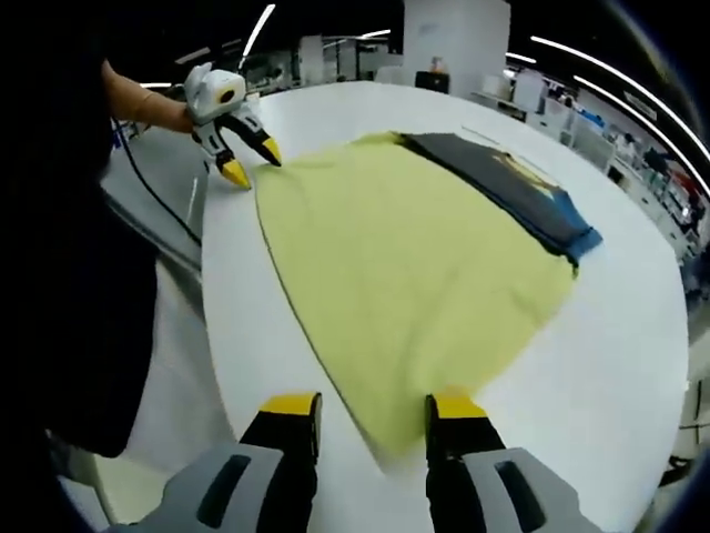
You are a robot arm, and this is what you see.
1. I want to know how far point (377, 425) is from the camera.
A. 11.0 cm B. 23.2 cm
A.
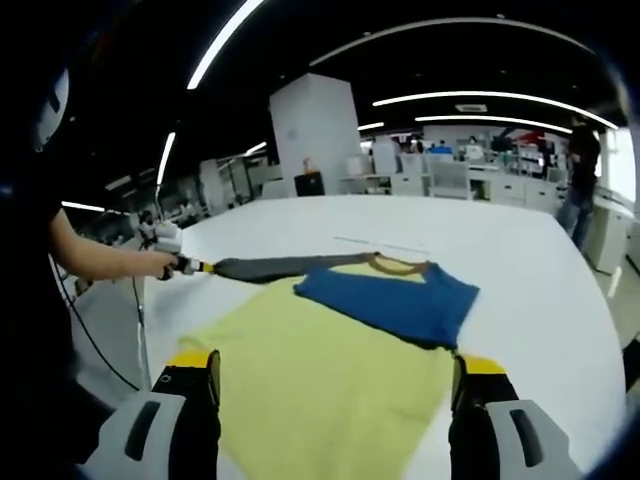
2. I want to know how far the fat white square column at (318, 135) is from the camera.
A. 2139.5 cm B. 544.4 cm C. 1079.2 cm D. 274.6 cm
D.
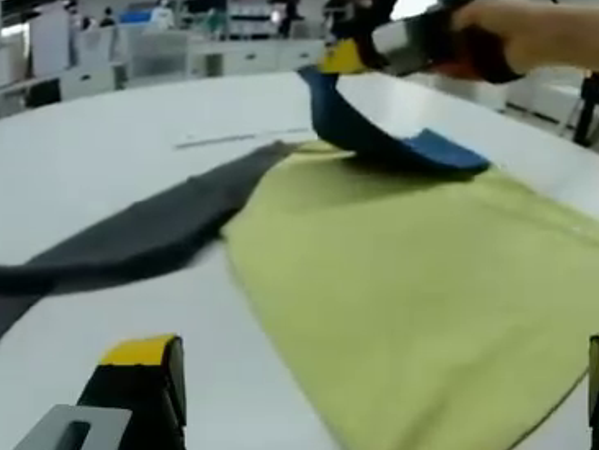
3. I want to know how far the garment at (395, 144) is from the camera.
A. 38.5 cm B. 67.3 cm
A.
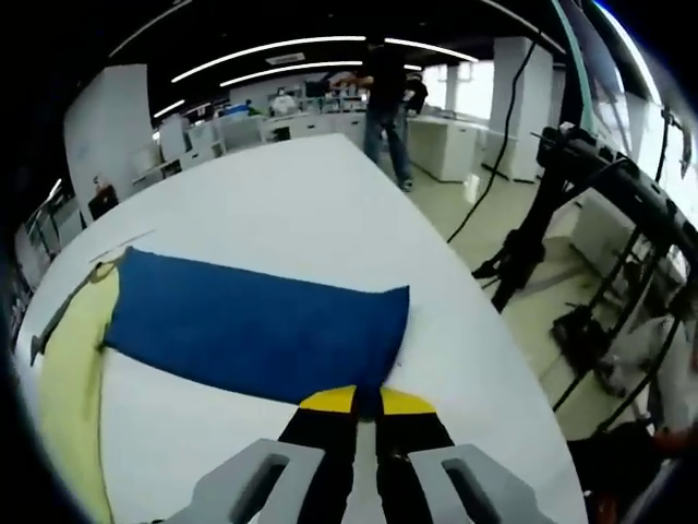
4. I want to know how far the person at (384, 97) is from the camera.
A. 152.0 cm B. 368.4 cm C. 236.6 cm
A.
